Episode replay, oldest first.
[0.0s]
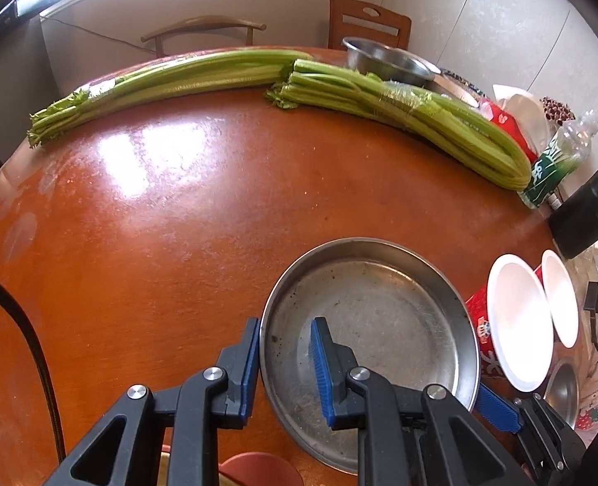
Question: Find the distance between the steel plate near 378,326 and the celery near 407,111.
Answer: around 26.2 centimeters

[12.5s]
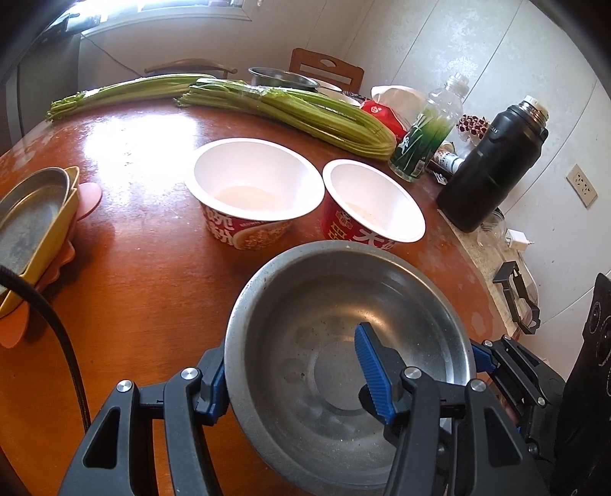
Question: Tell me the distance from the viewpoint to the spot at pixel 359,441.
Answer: around 10.7 centimeters

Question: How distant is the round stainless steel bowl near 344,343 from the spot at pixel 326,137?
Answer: around 33.1 centimeters

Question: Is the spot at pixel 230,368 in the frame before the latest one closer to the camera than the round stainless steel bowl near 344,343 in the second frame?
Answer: yes

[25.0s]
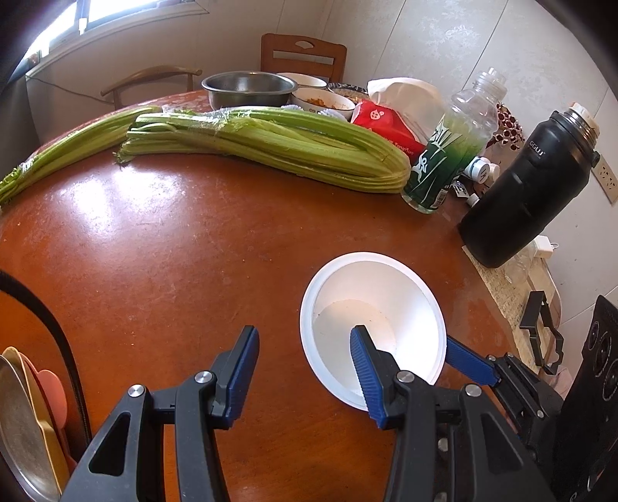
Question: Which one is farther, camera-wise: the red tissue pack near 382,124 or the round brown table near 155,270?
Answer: the red tissue pack

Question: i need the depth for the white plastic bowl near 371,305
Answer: around 18.9 centimeters

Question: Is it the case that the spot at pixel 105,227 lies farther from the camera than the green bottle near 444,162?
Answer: no

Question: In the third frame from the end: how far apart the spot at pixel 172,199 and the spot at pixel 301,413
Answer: around 17.7 centimeters

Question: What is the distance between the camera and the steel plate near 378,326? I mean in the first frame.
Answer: around 13.7 centimeters

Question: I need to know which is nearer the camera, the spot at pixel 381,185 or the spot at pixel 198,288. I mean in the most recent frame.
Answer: the spot at pixel 198,288

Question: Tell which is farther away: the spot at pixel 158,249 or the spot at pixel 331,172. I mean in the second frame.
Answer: the spot at pixel 331,172

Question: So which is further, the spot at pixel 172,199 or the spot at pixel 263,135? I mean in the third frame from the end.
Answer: the spot at pixel 263,135

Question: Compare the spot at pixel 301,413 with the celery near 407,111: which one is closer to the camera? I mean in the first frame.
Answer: the spot at pixel 301,413

